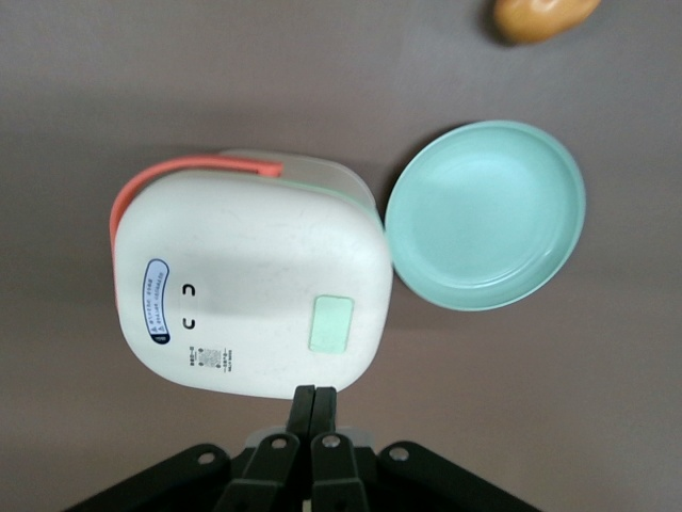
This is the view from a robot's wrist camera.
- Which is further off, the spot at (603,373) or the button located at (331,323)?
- the spot at (603,373)
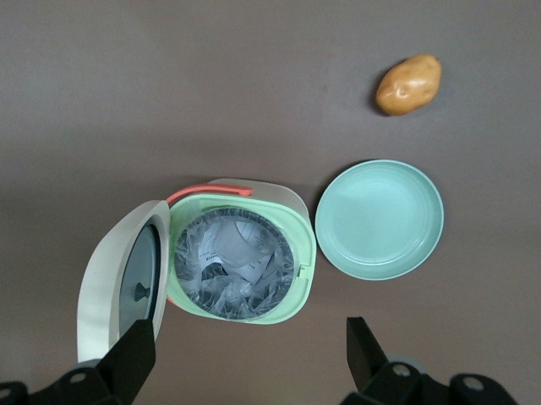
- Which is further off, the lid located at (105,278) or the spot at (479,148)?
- the spot at (479,148)
